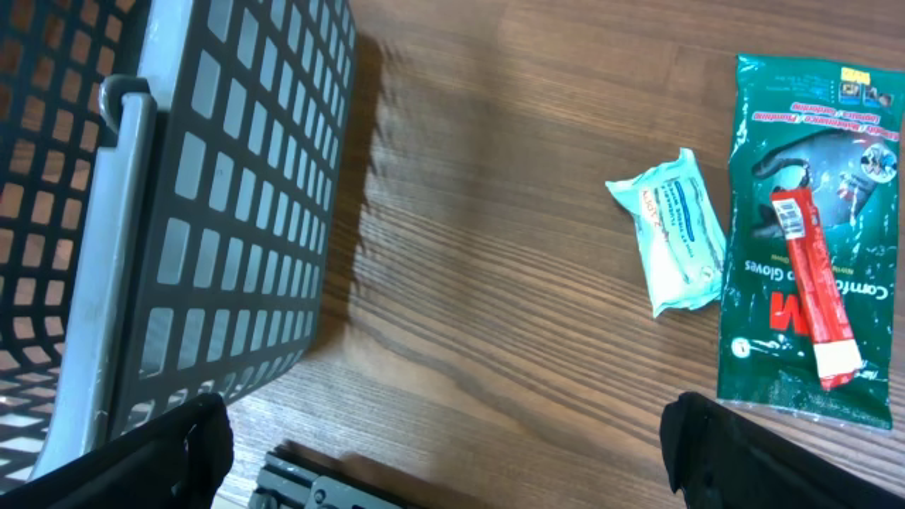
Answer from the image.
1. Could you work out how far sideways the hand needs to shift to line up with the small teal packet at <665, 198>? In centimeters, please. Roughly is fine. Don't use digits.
Seventeen centimetres right.
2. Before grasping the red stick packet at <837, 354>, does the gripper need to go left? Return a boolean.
False
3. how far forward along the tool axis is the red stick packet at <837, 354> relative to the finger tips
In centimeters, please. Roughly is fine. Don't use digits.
Twenty-one centimetres.
